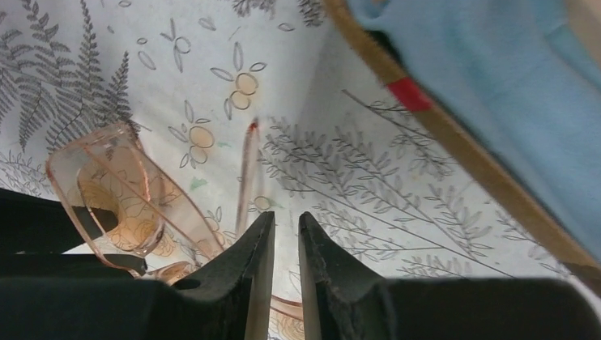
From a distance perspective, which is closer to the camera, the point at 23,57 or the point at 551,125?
the point at 551,125

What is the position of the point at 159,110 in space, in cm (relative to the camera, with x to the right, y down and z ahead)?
(-6.7, -2.8, 16.3)

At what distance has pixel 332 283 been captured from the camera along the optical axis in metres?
0.071

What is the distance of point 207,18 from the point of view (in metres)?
0.137

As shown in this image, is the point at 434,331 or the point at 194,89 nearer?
the point at 434,331

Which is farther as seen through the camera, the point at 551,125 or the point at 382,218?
the point at 382,218

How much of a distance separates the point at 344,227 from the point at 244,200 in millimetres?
51

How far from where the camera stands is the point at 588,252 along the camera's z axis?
0.290 feet

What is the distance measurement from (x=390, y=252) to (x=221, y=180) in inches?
3.48

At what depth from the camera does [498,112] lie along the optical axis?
0.299 feet

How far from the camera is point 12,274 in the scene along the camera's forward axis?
4.76 inches

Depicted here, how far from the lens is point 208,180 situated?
0.175 m

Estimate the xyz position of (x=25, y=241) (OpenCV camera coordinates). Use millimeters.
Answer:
(-139, 36, 169)

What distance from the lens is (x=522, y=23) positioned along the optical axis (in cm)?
9.3

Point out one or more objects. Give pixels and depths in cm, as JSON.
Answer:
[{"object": "blue cloth", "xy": [508, 65], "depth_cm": 9.2}, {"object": "open brown case", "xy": [459, 137], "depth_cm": 8.3}, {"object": "sunglasses", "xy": [247, 170], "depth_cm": 16.6}, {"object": "lens", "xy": [115, 194], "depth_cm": 19.9}]

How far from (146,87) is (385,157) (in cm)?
11.2

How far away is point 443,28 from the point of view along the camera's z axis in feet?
0.284
